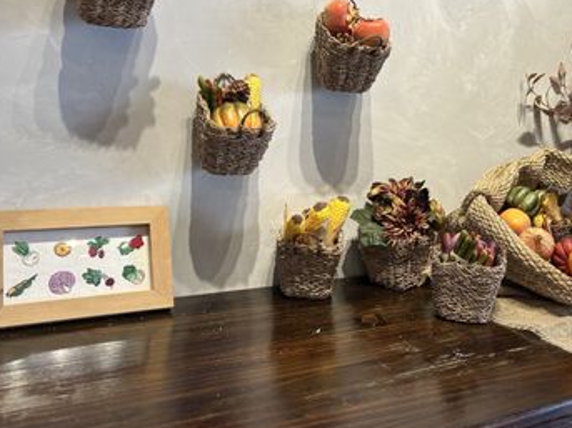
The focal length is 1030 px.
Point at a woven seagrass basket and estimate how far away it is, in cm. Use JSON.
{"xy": [532, 263], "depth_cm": 155.9}
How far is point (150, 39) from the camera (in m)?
1.49
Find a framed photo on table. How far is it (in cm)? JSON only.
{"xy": [72, 263], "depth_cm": 142.8}
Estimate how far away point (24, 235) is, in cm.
140.6
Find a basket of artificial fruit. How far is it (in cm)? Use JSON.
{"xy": [567, 230], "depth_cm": 165.4}
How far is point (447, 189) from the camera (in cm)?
177.6
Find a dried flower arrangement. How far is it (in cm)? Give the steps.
Location: (397, 214)
Opposite edges: (357, 222), (441, 207)
Apparent span = √((441 − 357)² + (222 − 207)²) = 85 px
Actual span ≈ 13.1 cm
Depth = focal length × actual span / apparent span = 1030 × 13.1 / 85 = 158.7 cm
